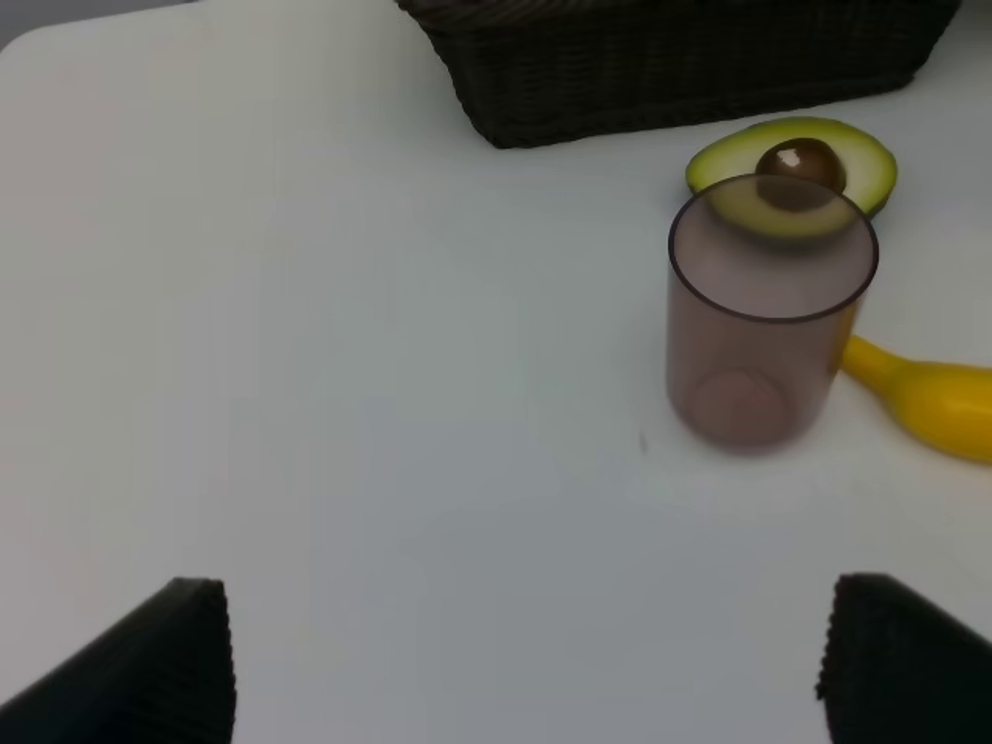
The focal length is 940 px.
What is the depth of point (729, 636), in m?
0.329
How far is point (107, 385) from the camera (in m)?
0.408
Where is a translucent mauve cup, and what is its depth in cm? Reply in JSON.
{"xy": [769, 282], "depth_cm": 34.4}
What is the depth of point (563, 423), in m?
0.385
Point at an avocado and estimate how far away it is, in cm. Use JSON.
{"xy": [828, 154], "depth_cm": 41.3}
